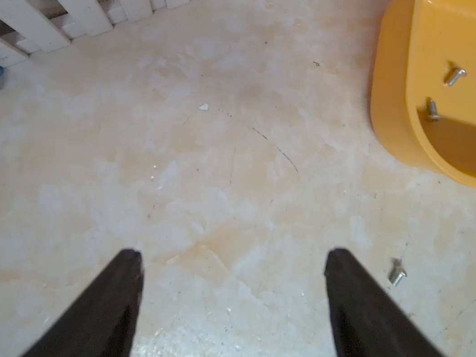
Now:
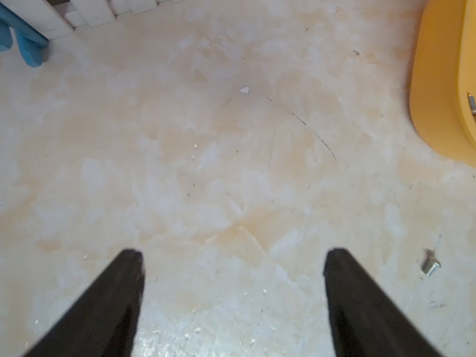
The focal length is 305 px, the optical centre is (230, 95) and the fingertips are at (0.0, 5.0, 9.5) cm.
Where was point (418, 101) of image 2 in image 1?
[378, 109]
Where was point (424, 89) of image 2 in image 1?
[382, 97]
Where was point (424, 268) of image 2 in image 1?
[391, 277]
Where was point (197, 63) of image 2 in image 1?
[155, 83]
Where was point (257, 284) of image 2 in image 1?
[221, 303]
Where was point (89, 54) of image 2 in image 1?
[45, 80]
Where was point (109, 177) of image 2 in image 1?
[67, 202]
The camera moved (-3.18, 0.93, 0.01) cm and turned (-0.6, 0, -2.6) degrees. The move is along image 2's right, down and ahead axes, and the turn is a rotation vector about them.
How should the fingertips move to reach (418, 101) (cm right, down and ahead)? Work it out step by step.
Match in image 1: (378, 109)
Lens distortion: small
With the camera's turn undone = (378, 109) rotated by (0.6, 0, 2.6) degrees = (377, 112)
Shift in x = 377 - 418 = -41 px
Pixels from centre = 377 - 230 = 147 px
Depth = (focal length * move right - pixels from centre * move ahead) / shift = (305 * (-3.18) - 147 * 0.01) / (-41) = (-969.9 - 1.47) / (-41) = -971.37 / (-41) = 23.7 cm
Right of the camera = (x - centre x) * depth / focal length = (418 - 230) * 23.7 / 305 = 14.6 cm
Down from the camera = (y - centre y) * depth / focal length = (101 - 95) * 23.7 / 305 = 0.5 cm
Offset = (right, down, depth) - fingertips = (14.6, 0.5, 23.7) - (0.0, 5.0, 9.5) = (14.6, -4.5, 14.2) cm
Would the fingertips close on that exact spot? no
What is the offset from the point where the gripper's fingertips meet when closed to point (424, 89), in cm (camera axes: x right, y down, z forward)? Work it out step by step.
Match in image 1: (382, 97)
Lens distortion: small
With the camera's turn undone = (382, 97) rotated by (0.6, 0, 2.6) degrees = (382, 101)
Shift in x = 382 - 424 = -42 px
Pixels from centre = 382 - 230 = 152 px
Depth = (focal length * move right - pixels from centre * move ahead) / shift = (305 * (-3.18) - 152 * 0.01) / (-42) = (-969.9 - 1.52) / (-42) = -971.42 / (-42) = 23.1 cm
Right of the camera = (x - centre x) * depth / focal length = (424 - 230) * 23.1 / 305 = 14.7 cm
Down from the camera = (y - centre y) * depth / focal length = (89 - 95) * 23.1 / 305 = -0.5 cm
Offset = (right, down, depth) - fingertips = (14.7, -0.5, 23.1) - (0.0, 5.0, 9.5) = (14.7, -5.5, 13.6) cm
Would the fingertips close on that exact spot? no
